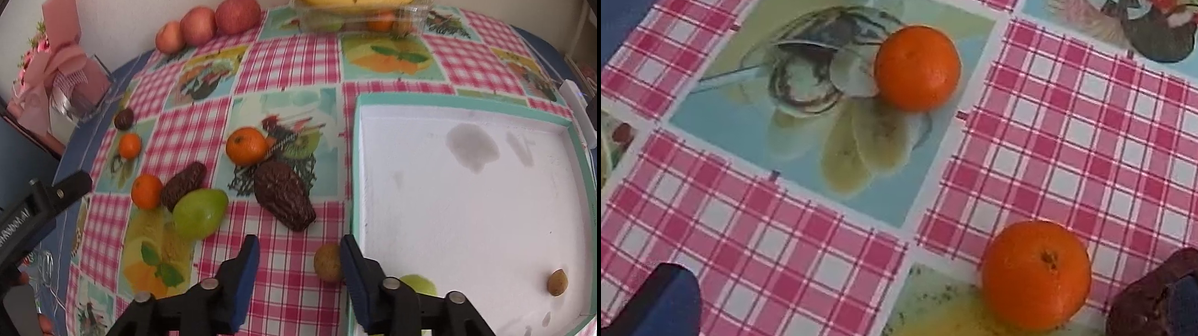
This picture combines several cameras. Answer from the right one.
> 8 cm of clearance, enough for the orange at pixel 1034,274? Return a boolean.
True
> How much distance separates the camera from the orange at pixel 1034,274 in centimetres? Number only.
17.7
